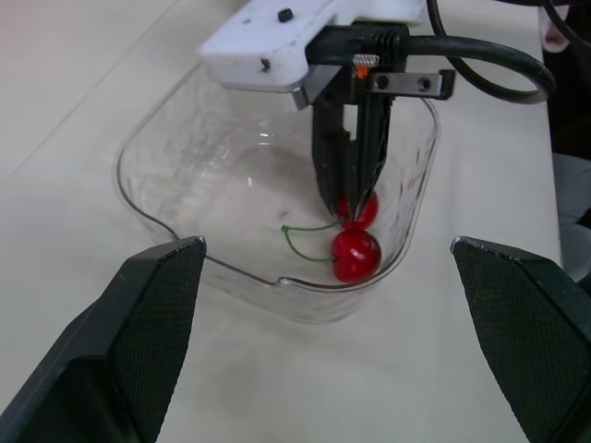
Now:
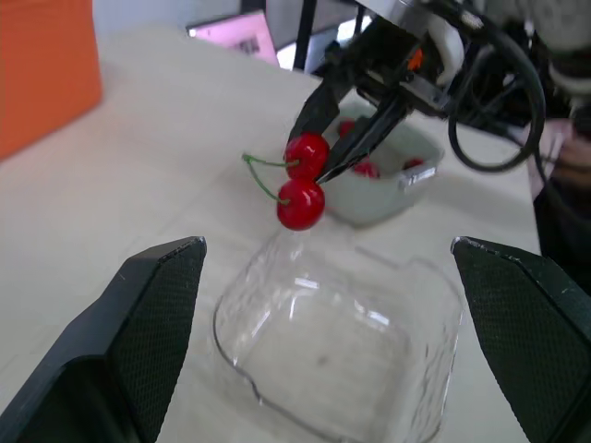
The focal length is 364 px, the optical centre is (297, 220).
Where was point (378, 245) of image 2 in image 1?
hidden
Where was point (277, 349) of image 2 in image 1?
[230, 208]
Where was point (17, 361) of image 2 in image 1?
out of view
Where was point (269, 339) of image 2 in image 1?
[219, 199]
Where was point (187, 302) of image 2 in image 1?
on the gripper
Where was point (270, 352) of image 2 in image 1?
[221, 212]
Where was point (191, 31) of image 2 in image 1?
out of view
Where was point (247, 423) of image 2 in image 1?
hidden
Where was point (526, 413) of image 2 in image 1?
on the gripper
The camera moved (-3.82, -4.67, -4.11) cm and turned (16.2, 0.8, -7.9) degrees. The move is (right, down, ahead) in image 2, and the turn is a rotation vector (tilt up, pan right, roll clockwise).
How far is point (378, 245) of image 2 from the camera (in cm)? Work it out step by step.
Same point in image 1: hidden, so can't triangulate
Estimated depth ≈ 38.9 cm
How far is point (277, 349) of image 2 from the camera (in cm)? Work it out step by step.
Same point in image 1: (230, 208)
Lens distortion: small
Without the rotation = (230, 208) rotated by (-16.2, -0.8, 7.9) degrees = (218, 303)
Disparity in x = 218 - 277 = -59 px
Pixels from centre = 218 - 297 = -79 px
Depth = (focal length × move right - pixels from centre × move ahead) / disparity = (364 × (-3.82) - (-79) × (-4.11)) / (-59) = (-1390.48 - 324.69) / (-59) = -1715.17 / (-59) = 29.1 cm
